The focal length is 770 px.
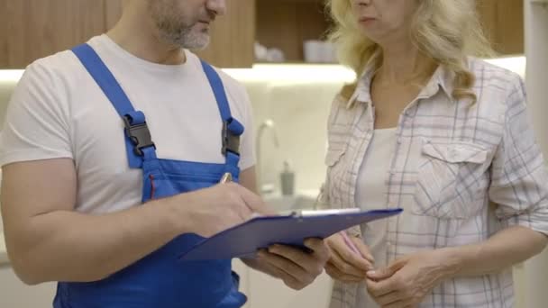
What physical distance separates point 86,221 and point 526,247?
0.87m

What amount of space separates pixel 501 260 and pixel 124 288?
739 millimetres

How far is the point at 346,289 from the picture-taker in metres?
1.63

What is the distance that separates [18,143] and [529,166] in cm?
96

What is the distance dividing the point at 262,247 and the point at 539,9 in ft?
5.01

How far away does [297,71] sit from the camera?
340 cm

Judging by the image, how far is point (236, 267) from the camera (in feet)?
8.16

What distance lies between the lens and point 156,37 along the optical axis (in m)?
1.32

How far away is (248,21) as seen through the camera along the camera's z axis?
2.74 meters

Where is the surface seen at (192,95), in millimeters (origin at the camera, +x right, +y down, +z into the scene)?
(-144, -103, 1361)

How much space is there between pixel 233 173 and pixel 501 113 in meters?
0.55

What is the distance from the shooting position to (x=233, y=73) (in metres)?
2.92

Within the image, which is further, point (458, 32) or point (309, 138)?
point (309, 138)

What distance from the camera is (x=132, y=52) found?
1321mm

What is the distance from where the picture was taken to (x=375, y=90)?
1.69 metres

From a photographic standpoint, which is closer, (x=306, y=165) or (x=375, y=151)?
(x=375, y=151)

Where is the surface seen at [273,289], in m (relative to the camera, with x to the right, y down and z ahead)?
(0.00, 0.46, 2.59)

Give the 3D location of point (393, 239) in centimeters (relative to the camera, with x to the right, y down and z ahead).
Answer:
(24, 17, 154)

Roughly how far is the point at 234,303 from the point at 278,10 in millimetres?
2242

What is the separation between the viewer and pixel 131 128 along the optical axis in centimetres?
121

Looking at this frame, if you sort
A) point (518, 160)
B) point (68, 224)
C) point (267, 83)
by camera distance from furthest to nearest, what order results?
point (267, 83) > point (518, 160) > point (68, 224)

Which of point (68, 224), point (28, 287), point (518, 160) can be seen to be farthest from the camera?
point (28, 287)

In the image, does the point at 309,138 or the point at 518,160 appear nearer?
the point at 518,160
